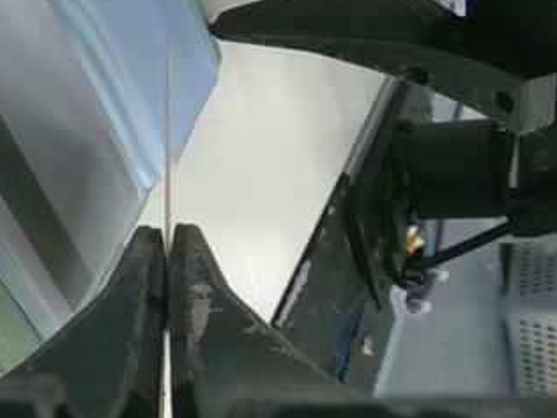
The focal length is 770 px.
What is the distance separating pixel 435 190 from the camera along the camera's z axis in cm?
47.9

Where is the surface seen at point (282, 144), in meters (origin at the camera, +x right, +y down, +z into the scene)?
(0.001, -0.030, 0.355)

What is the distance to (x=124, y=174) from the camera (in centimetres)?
22.5

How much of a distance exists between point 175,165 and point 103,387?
0.637 feet

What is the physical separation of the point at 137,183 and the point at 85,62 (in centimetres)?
4.2

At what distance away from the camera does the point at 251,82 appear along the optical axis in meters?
0.33

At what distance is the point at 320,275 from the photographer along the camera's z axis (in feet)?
1.28

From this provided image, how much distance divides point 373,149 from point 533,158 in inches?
3.44

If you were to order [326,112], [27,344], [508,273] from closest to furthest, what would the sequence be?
[27,344]
[326,112]
[508,273]

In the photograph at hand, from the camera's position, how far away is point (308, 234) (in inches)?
15.03

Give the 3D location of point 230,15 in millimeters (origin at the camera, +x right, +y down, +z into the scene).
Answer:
(-18, -73, 284)

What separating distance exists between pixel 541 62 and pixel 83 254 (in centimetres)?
15.1

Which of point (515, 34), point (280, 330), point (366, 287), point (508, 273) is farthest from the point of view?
point (508, 273)

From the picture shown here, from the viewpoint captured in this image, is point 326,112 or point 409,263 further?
point 409,263

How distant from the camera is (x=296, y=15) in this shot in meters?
0.28

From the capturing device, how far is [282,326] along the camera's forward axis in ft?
1.13

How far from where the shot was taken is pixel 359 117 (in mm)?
466

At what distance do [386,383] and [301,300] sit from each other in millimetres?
140

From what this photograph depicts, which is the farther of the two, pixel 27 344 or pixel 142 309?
pixel 27 344

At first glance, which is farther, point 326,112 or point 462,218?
point 462,218

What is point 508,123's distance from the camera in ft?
0.83

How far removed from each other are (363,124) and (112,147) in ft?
0.89

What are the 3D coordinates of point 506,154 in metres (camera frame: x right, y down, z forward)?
(0.130, -0.032, 0.460)
